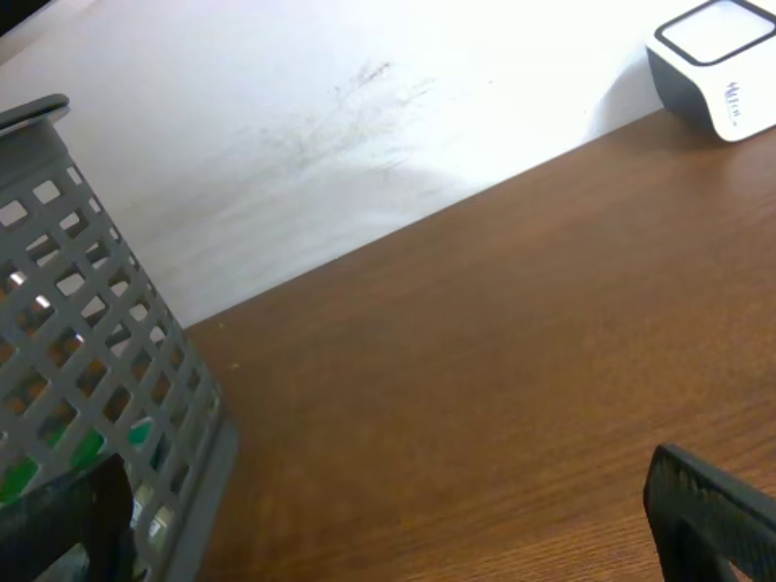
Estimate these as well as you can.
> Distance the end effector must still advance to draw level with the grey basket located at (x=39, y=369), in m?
0.158 m
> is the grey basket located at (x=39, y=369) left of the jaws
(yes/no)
Yes
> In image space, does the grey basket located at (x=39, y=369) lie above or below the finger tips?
Above
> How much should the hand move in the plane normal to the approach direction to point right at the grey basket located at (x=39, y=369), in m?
Left by 0.186 m / down by 0.086 m
